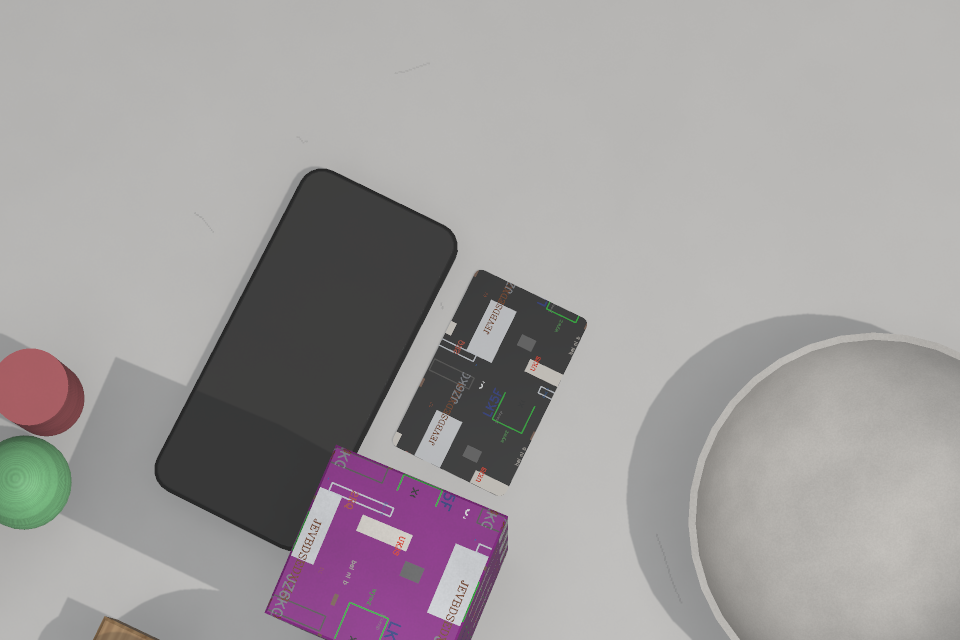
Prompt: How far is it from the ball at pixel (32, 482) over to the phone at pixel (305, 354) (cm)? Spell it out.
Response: Thirteen centimetres

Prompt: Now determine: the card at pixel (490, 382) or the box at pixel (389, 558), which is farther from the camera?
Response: The card

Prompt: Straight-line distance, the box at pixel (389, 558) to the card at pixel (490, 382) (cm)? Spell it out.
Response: Twenty-one centimetres

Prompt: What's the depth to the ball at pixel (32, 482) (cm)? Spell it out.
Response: One hundred eight centimetres

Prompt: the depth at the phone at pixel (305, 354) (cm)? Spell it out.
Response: One hundred twelve centimetres

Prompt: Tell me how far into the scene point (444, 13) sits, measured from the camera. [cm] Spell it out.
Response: One hundred fifteen centimetres

